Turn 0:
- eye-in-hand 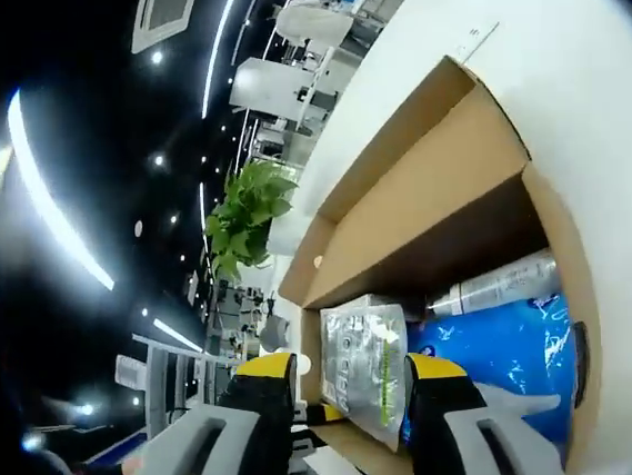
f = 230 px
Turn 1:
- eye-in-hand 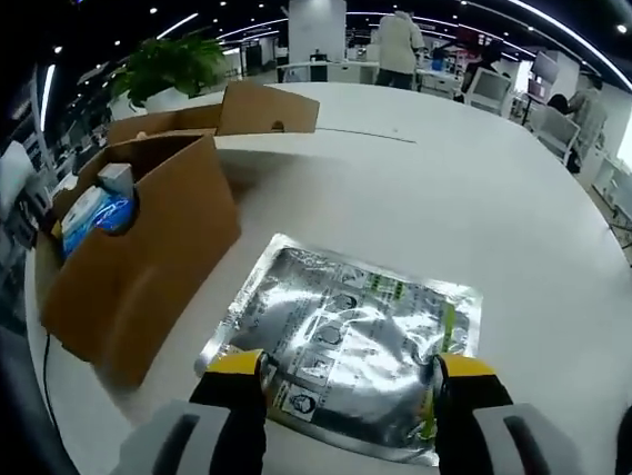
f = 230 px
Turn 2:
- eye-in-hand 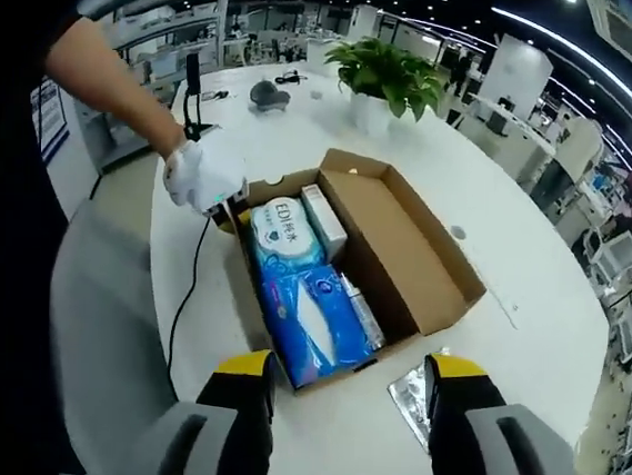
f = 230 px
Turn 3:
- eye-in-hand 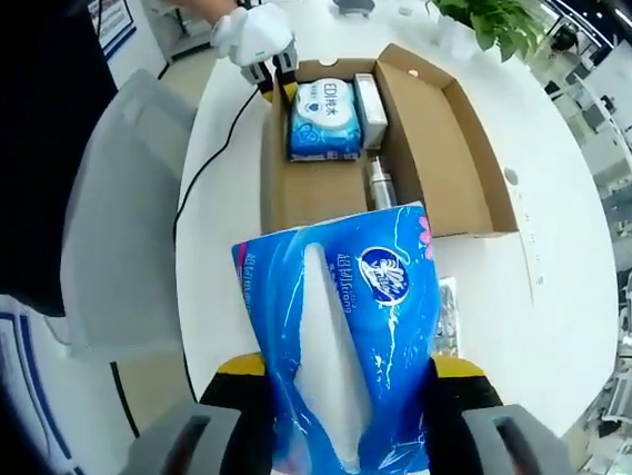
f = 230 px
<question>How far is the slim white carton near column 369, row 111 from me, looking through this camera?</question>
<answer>27.4 centimeters</answer>
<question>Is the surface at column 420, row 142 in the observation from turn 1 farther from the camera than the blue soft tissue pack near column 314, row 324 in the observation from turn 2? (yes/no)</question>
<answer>yes</answer>
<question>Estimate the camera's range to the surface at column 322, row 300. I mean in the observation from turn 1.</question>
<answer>14.2 centimeters</answer>
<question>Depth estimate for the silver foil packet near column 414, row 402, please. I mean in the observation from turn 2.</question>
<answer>24.1 centimeters</answer>
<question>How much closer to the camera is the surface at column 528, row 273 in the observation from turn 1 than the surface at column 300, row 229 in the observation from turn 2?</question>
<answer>18.4 centimeters</answer>
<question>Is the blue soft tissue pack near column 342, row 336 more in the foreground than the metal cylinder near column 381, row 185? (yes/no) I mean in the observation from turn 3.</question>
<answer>yes</answer>
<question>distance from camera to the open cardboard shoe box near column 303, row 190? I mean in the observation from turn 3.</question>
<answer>31.4 centimeters</answer>
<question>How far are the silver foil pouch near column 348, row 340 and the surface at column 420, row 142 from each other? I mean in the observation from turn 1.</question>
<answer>31.9 centimeters</answer>
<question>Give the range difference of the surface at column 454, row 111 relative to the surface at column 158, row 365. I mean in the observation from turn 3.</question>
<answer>7.0 centimeters</answer>
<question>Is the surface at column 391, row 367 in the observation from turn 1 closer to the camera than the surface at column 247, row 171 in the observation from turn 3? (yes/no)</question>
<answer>yes</answer>
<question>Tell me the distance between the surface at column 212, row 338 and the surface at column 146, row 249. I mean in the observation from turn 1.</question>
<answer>6.8 centimeters</answer>
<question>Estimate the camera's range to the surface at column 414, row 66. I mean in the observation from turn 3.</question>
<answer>28.2 centimeters</answer>
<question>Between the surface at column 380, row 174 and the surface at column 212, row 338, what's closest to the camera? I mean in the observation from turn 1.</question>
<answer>the surface at column 212, row 338</answer>
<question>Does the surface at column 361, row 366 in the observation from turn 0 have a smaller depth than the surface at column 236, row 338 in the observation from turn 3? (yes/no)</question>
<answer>yes</answer>
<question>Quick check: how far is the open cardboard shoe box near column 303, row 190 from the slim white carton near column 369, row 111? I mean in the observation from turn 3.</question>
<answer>14.0 centimeters</answer>
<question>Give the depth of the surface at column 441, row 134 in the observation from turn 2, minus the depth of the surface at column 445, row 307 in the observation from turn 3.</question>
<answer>51.7 centimeters</answer>
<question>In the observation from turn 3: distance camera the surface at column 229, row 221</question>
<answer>30.8 centimeters</answer>
